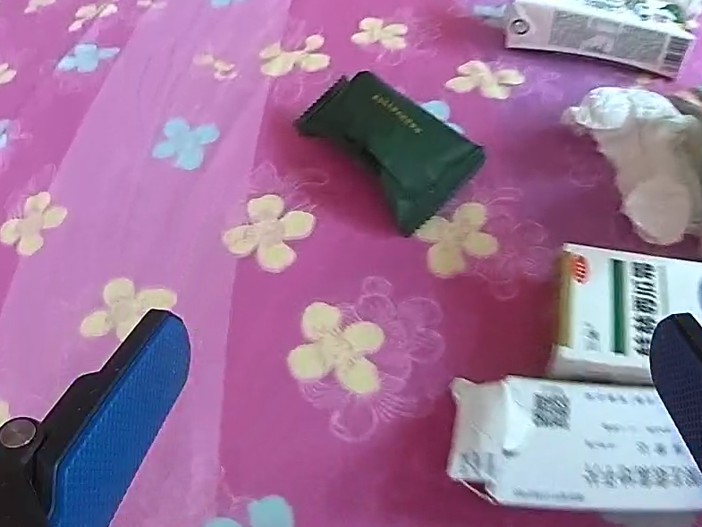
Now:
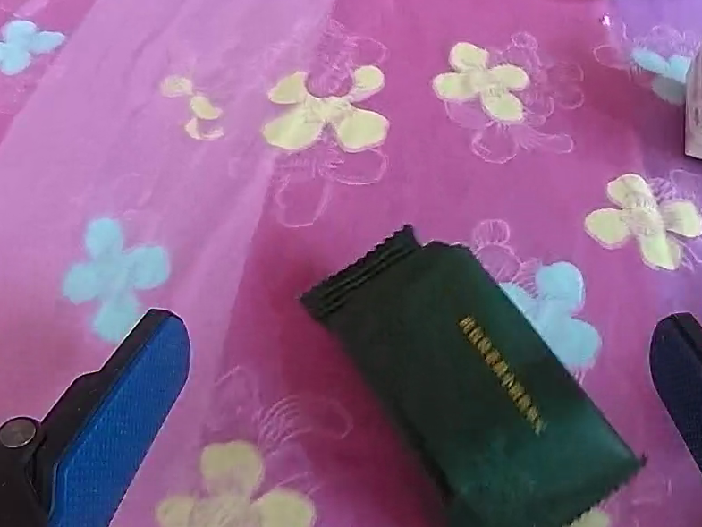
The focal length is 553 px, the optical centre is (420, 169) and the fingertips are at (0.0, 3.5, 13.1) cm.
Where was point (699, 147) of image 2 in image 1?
[513, 40]
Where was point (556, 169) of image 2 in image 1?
[425, 66]
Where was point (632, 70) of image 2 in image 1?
[473, 16]
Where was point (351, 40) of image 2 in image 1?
[302, 23]
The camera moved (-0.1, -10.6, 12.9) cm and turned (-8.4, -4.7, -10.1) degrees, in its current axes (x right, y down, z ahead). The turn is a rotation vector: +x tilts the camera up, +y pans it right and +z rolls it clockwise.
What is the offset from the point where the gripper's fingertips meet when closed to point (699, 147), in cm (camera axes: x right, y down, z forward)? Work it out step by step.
Same point in image 1: (513, 40)
Lens distortion: noticeable, but triangulation still works here
Without the rotation = (513, 40) rotated by (8.4, 4.7, 10.1) degrees = (596, -28)
Parallax in y = -28 - 147 = -175 px
Pixels from centre = -28 - 169 = -197 px
Depth = (focal length * move down - pixels from centre * move ahead) / parallax = (553 * (-10.6) - (-197) * 12.9) / (-175) = (-5861.8 - (-2541.3)) / (-175) = -3320.5 / (-175) = 19.0 cm
Right of the camera ≈ 10.6 cm
Down from the camera ≈ -0.8 cm
From the fingertips = (right, down, depth) - fingertips = (10.6, -0.8, 19.0) - (0.0, 3.5, 13.1) = (10.6, -4.3, 5.9) cm
Between the fingers? no
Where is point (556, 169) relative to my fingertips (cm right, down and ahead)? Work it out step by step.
Same point in image 1: (425, 66)
Lens distortion: small
Without the rotation = (425, 66) rotated by (8.4, 4.7, 10.1) degrees = (498, -15)
Parallax in y = -15 - 169 = -184 px
Pixels from centre = -15 - 169 = -184 px
Depth = (focal length * move down - pixels from centre * move ahead) / parallax = (553 * (-10.6) - (-184) * 12.9) / (-184) = (-5861.8 - (-2373.6)) / (-184) = -3488.2 / (-184) = 19.0 cm
Right of the camera = (x - centre x) * depth / focal length = (556 - 420) * 19.0 / 553 = 4.7 cm
Down from the camera = (y - centre y) * depth / focal length = (169 - 169) * 19.0 / 553 = 0.0 cm
From the fingertips = (right, down, depth) - fingertips = (4.7, 0.0, 19.0) - (0.0, 3.5, 13.1) = (4.7, -3.5, 5.9) cm
Between the fingers? no
